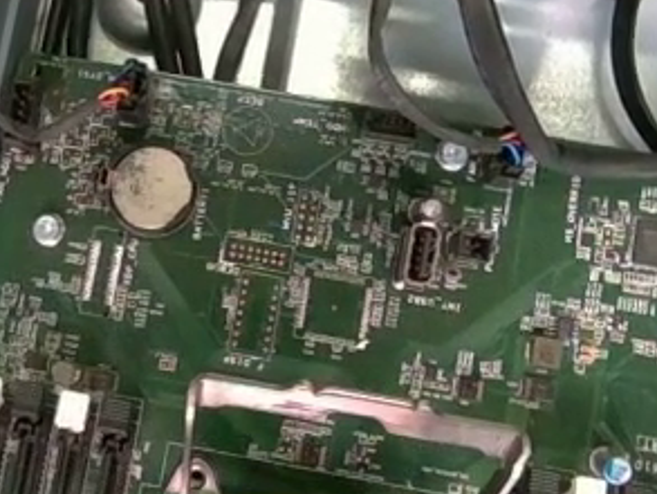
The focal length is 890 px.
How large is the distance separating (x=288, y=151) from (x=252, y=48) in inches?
1.42

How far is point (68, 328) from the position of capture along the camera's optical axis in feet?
0.693

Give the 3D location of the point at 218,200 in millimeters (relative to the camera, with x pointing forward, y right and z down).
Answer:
(217, -27, -11)

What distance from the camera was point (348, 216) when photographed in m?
0.220

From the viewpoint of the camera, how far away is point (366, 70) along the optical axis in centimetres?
23.9

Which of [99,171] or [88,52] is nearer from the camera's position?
[99,171]

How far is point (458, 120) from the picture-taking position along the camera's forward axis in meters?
0.242

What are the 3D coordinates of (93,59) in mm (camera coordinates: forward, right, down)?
(236, -64, -51)

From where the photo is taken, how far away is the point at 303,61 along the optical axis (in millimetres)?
238

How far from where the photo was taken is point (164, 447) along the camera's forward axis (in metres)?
0.211

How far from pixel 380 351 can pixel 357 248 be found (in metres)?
0.025

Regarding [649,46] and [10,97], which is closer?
[10,97]

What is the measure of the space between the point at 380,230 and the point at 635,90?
0.074 meters

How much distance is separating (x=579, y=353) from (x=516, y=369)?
0.050 feet

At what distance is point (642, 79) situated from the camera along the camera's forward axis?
0.801 feet

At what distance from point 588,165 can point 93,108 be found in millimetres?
116

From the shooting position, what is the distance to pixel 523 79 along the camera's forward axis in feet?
0.792

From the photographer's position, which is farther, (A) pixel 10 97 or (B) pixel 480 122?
(B) pixel 480 122

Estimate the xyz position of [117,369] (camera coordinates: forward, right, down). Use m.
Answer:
(0.211, -0.051, 0.030)

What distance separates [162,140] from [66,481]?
0.280ft

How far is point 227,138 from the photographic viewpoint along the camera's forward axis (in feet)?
0.718
